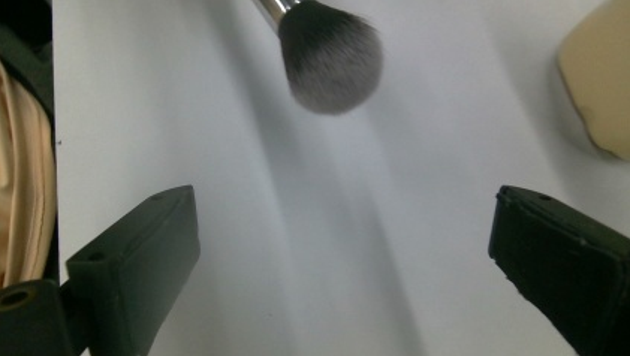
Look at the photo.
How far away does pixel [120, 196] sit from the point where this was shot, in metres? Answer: Somewhere near 0.177 metres.
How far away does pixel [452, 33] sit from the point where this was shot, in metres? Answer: Somewhere near 0.202 metres.
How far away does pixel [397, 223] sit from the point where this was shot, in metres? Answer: Somewhere near 0.173 metres.
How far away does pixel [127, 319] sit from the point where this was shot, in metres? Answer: Somewhere near 0.061 metres.
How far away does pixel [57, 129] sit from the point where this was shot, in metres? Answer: Somewhere near 0.186 metres.
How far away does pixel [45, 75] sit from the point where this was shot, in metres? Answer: Somewhere near 0.256 metres.
